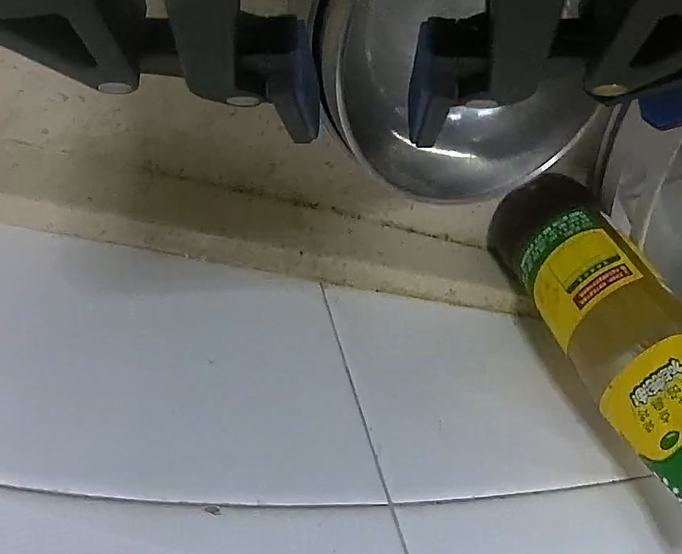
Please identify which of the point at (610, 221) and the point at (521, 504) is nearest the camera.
point at (521, 504)
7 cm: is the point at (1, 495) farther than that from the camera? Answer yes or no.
Yes.
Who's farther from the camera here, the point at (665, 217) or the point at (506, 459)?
point at (665, 217)
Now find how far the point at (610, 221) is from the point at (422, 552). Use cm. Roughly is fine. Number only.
21
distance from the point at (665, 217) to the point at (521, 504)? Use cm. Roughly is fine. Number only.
19
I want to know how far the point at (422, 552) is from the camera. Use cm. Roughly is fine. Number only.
20
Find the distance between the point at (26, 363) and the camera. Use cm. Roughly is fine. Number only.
19
